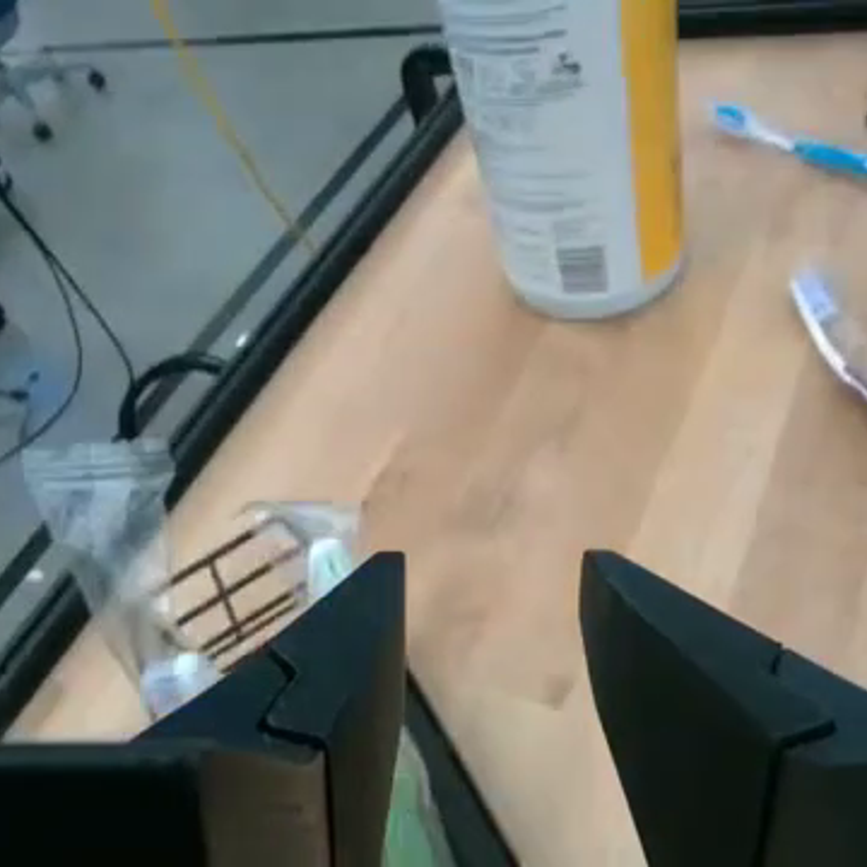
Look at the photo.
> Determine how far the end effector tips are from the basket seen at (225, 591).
31.6 cm
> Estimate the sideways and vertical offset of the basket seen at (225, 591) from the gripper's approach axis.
10.9 cm to the left, 15.4 cm down
